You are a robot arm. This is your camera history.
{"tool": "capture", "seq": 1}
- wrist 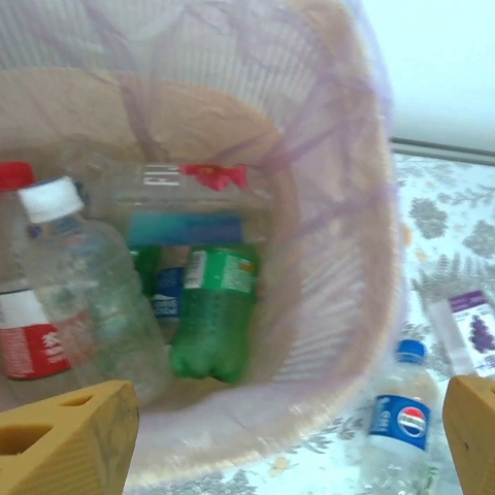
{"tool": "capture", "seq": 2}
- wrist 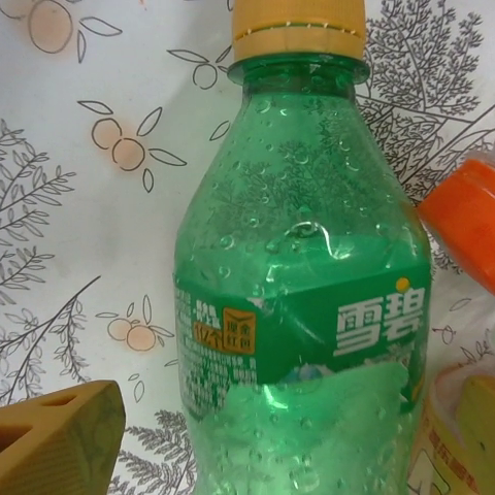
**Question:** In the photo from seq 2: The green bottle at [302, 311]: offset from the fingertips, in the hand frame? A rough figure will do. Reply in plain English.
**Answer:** Move 2 mm to the right, 29 mm up and 7 mm back.

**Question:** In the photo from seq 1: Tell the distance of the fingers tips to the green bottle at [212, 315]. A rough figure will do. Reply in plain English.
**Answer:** Something like 228 mm.

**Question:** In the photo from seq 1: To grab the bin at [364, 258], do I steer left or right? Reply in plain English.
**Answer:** Right, judging by the image.

